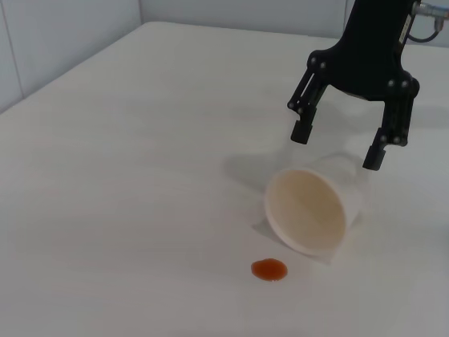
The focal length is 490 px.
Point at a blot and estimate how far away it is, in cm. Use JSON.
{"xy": [269, 269], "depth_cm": 37.5}
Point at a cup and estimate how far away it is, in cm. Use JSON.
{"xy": [314, 200], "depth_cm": 41.0}
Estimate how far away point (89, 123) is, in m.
0.574
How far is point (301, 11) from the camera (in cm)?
88.4
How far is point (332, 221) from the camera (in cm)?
40.1
